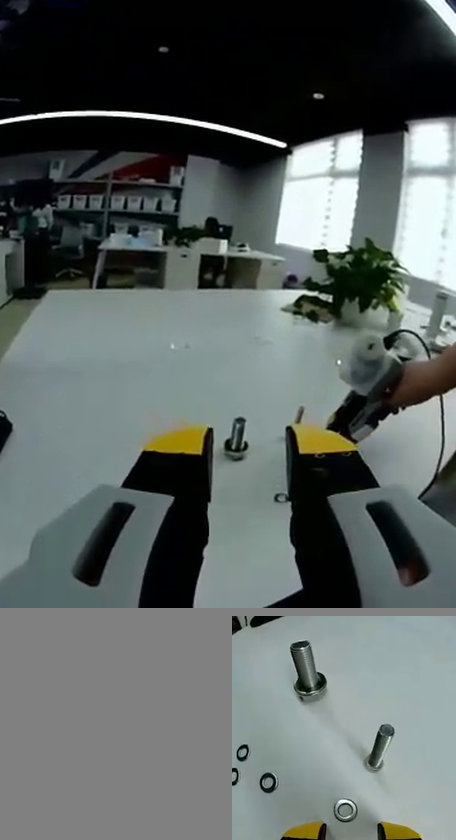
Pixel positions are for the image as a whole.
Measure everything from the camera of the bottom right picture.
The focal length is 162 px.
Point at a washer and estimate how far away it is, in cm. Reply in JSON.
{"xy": [345, 810], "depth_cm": 12.7}
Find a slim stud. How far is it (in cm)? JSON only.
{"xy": [379, 747], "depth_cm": 10.2}
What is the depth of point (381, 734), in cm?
8.7
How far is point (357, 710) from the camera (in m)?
0.164
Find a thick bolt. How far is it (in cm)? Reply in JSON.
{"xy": [307, 669], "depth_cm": 13.5}
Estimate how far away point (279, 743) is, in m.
0.151
